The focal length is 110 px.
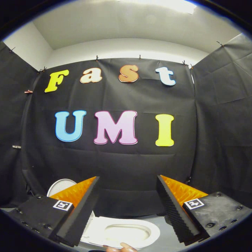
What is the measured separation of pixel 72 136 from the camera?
88.9 centimetres

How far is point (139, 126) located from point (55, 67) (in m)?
1.42

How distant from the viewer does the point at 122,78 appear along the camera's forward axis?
1.04 metres

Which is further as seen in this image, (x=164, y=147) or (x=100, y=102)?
(x=100, y=102)

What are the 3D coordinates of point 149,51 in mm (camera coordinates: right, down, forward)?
(308, -1183, 1248)

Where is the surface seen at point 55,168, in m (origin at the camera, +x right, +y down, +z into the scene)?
(-0.656, 0.433, 0.839)

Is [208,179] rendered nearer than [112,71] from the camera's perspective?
Yes

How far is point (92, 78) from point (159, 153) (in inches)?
40.47

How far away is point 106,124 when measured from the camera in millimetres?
906

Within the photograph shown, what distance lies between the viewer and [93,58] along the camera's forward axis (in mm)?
1217

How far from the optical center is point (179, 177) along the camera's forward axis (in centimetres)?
82.2

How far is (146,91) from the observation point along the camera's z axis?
995 millimetres

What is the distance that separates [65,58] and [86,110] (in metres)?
1.26

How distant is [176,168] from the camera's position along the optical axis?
0.83 metres

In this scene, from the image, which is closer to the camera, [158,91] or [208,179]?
[208,179]

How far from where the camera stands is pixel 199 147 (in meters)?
0.85

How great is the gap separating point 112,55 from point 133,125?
3.691 feet
